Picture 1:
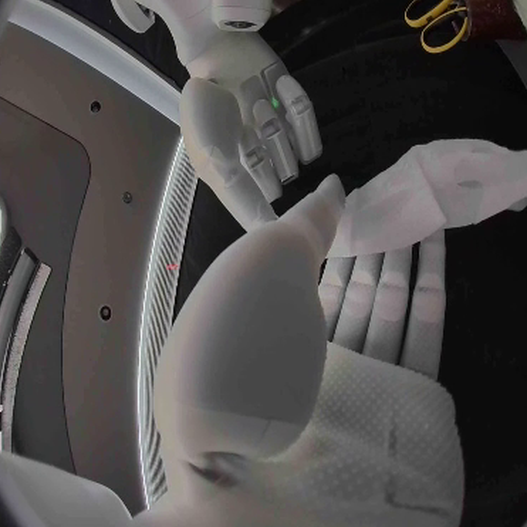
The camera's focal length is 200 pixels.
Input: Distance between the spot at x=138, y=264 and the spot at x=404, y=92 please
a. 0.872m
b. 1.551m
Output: b.
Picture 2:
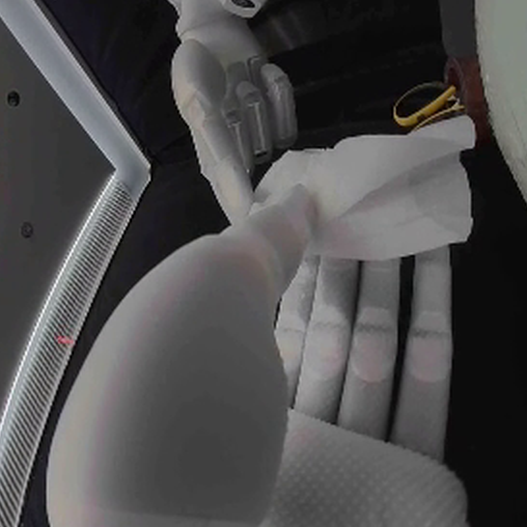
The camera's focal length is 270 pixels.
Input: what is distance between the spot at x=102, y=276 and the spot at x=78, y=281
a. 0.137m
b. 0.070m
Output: a.
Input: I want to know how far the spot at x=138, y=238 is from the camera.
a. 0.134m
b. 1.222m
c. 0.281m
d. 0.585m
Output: b.
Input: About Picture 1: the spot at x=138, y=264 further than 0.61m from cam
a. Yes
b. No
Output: a.
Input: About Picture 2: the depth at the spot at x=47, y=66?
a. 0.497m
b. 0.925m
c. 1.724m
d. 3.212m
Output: b.
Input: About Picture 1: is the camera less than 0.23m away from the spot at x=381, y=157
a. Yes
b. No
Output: b.
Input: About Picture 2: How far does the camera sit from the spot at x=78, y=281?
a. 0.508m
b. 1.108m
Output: b.
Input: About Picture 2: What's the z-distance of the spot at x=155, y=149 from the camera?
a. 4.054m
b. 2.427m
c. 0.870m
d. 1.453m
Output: d.
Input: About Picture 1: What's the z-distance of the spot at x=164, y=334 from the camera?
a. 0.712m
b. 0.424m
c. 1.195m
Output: c.
